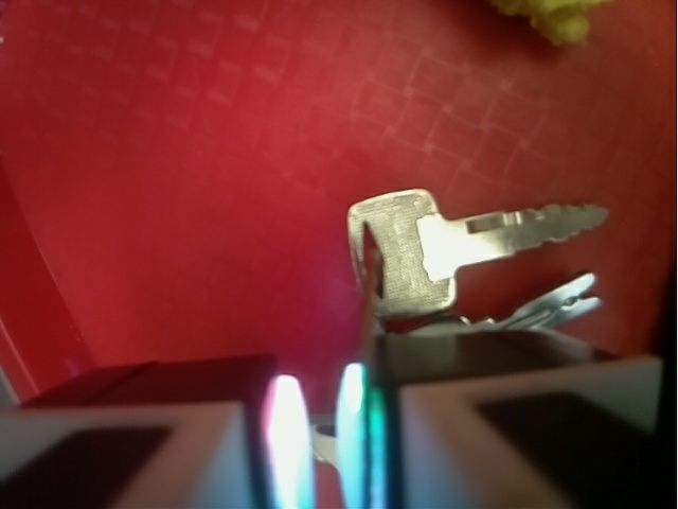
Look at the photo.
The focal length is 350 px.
In the actual world, the keys @ (466, 249) is how far from pixel (617, 346)? Roughly 0.040 metres.
How far off is pixel (617, 346) from whoever took this picture? Roughly 0.070 metres.
how far away is pixel (46, 135) from pixel (608, 220) Roughly 0.128 metres.
What's the depth of the keys @ (466, 249) in this frame? Roughly 0.069 metres.
Estimate depth: pixel (598, 238). Roughly 0.065 metres.
More than 0.04 metres between the camera and pixel (46, 135)? Yes or no? Yes.
please estimate depth for pixel (464, 327) Roughly 0.073 metres.
